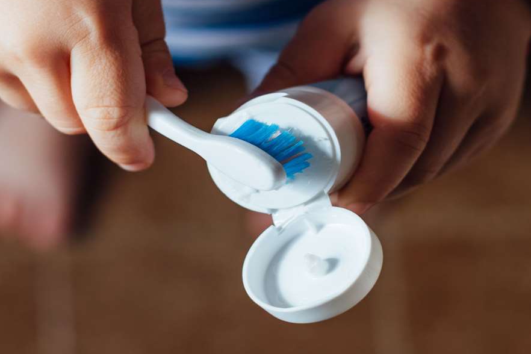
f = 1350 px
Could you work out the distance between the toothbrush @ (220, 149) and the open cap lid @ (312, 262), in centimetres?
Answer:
about 4.6 centimeters
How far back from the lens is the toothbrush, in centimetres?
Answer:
about 39.9 centimeters
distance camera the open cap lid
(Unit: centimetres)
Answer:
about 41.0 centimeters
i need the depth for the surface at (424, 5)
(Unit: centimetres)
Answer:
about 44.7 centimeters
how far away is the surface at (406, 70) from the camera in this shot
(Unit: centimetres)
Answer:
about 43.3 centimeters
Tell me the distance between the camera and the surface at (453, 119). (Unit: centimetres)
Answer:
about 45.1 centimeters
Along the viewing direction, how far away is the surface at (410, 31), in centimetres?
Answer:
about 44.1 centimeters
